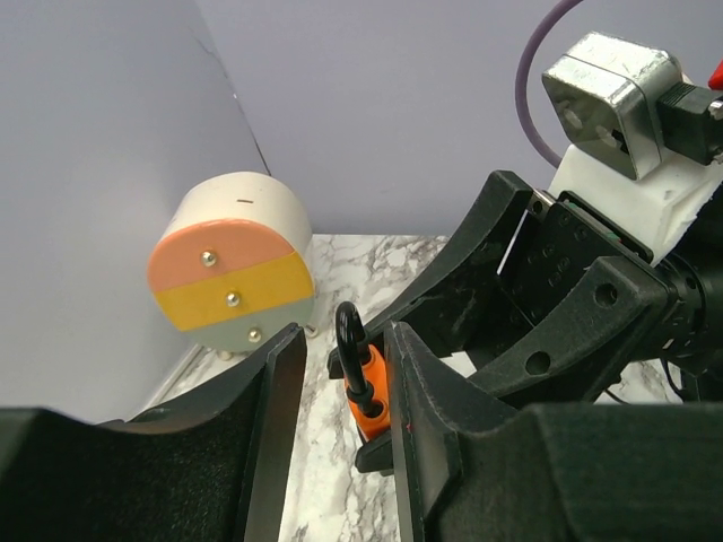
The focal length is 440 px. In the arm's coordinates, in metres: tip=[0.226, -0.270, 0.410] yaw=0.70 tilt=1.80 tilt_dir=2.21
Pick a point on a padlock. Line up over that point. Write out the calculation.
Padlock: at (371, 398)
Spot straight below the gripper: (356, 363)
Offset right in the image ≈ 0.000 m
Offset up in the image ≈ 0.001 m
Image right, in the arm's axes = (cos(yaw), sin(yaw)) = (cos(0.70), sin(0.70)) = (0.765, 0.644)
Image up, in the arm's axes = (-sin(yaw), cos(yaw)) = (-0.644, 0.765)
Move = offset right × image right + offset up × image up = 0.000 × (0.765, 0.644) + 0.001 × (-0.644, 0.765) = (-0.001, 0.001) m
New position = tip + move = (0.226, -0.270) + (-0.001, 0.001) = (0.225, -0.269) m
Distance to move = √((-0.001)² + 0.001²) = 0.001 m
Lined up to begin with (within 0.02 m)? 0.001 < 0.02, so yes
